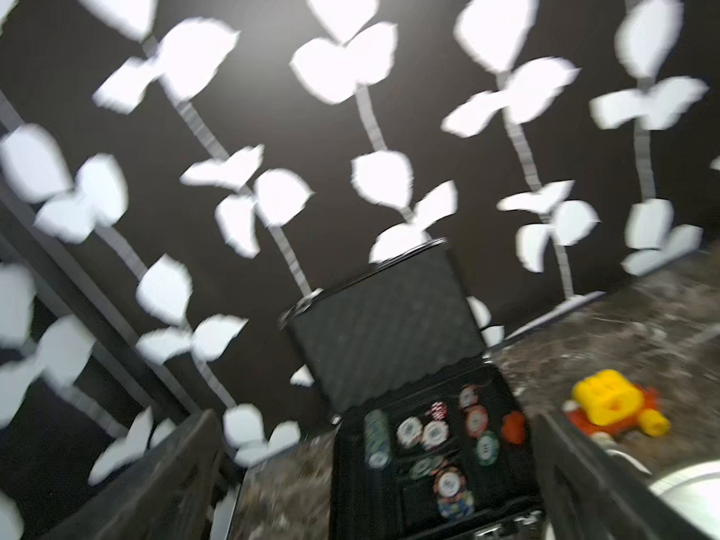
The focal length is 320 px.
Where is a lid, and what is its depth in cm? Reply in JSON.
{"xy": [377, 332], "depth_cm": 54.4}
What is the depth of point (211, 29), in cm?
42.2
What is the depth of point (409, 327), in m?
0.54
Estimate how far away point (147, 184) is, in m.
0.47
